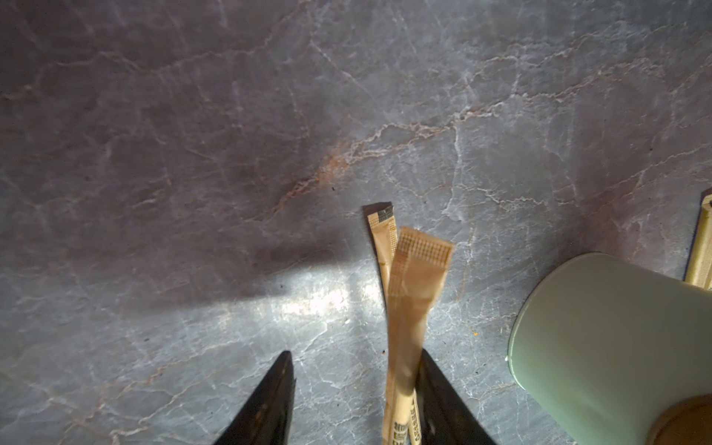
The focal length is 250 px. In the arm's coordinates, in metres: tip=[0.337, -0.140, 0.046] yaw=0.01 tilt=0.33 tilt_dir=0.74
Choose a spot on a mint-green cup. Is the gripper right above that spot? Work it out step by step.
Mint-green cup: at (609, 356)
Where the gripper would land: (336, 309)
Offset right in the picture ≈ 0.124 m
Offset up in the picture ≈ -0.016 m
Picture right, in the arm's axes = (cos(yaw), sin(yaw)) = (cos(0.01), sin(0.01)) = (1.000, 0.010)
Picture up, in the arm's axes = (-sin(yaw), cos(yaw)) = (-0.010, 1.000)
Move = offset right * picture right + offset up * picture up = 0.124 * (1.000, 0.010) + (-0.016) * (-0.010, 1.000) = (0.124, -0.015) m
Goal = tip + move = (0.337, -0.140) + (0.124, -0.015) = (0.461, -0.155) m
Distance to move = sqrt(0.124^2 + (-0.015)^2) = 0.125 m
Lined up (within 0.02 m)? 0.125 >= 0.02, so no
